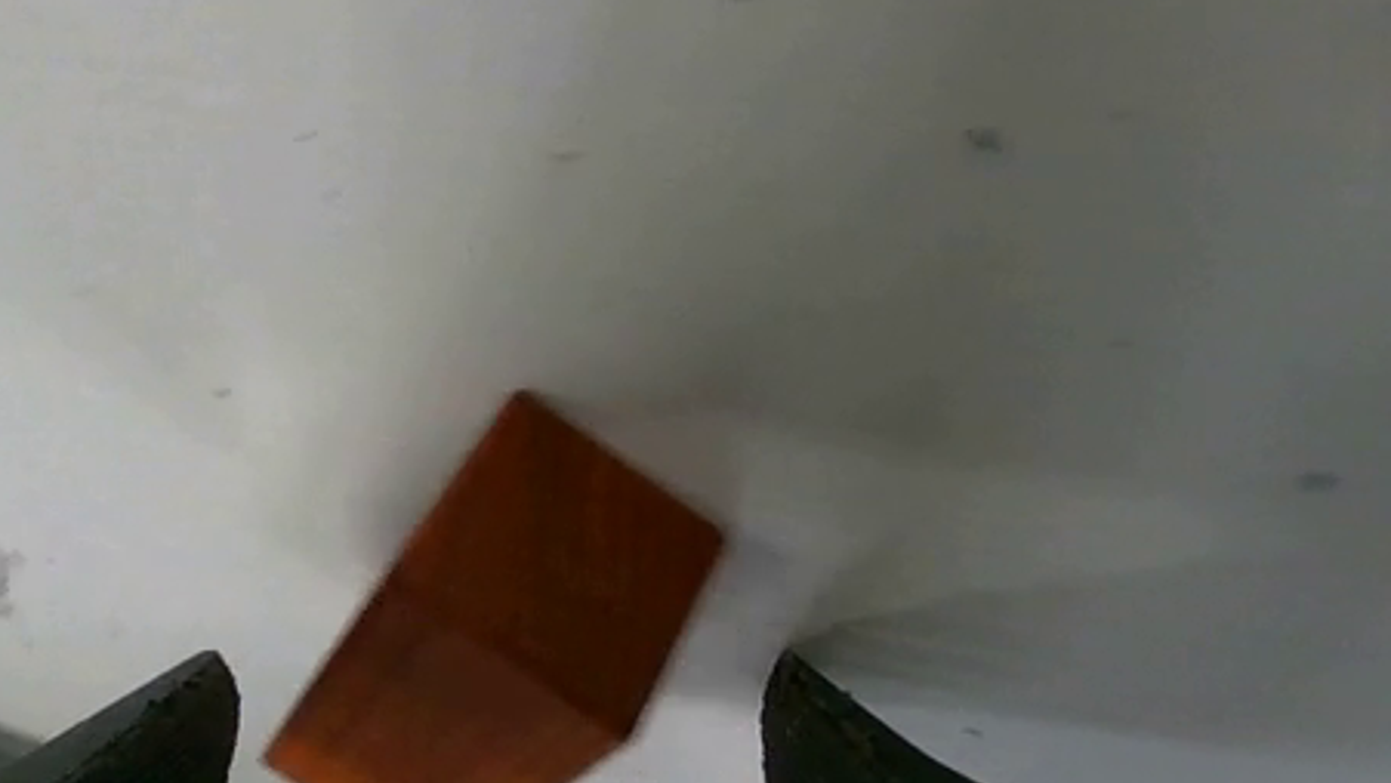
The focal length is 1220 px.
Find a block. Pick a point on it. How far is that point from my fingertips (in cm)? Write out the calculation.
Where the fingertips would meet: at (490, 670), depth ≈ 14.9 cm
Block: at (501, 661), depth ≈ 12.6 cm
Ahead = object depth − fingertip depth = 12.6 − 14.9 = -2.3 cm
Right of the fingertips ≈ 0.2 cm
Down from the fingertips ≈ -0.4 cm
Straight-line distance = √(ahead² + right² + down²) = √((-2.3)² + 0.2² + (-0.4)²) = 2.3 cm
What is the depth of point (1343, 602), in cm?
10.8
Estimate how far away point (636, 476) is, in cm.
13.5
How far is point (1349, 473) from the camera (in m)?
0.099
